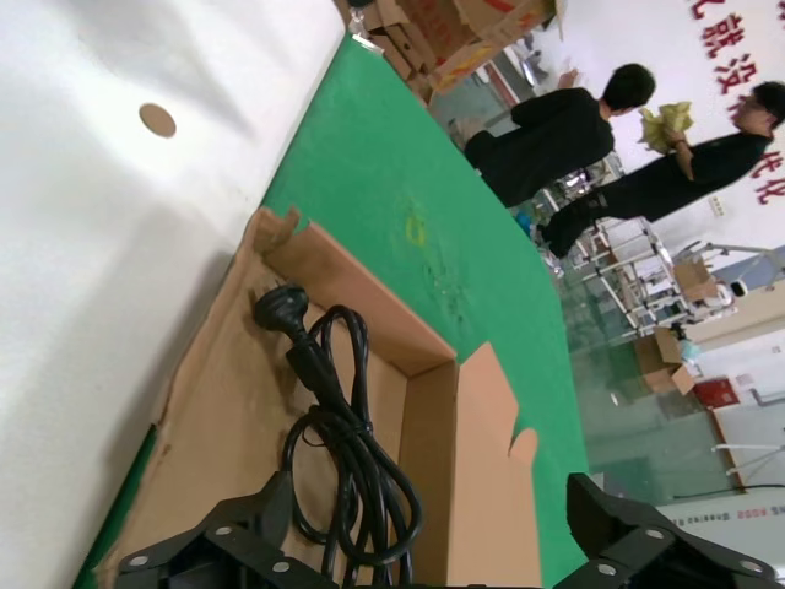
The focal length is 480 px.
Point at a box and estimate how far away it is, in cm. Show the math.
Location: (664, 371)
Edges: (650, 336), (673, 390)
Span in the image = √((673 - 650)² + (390 - 336)²) = 59 px
Actual span ≈ 60.0 cm
Distance = focal length × actual span / span in the image = 480 × 60.0 / 59 = 488.1 cm
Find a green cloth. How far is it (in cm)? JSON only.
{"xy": [372, 171], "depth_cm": 54.2}
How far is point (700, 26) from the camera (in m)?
3.955
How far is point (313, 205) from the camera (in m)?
0.431
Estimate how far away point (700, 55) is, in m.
4.064
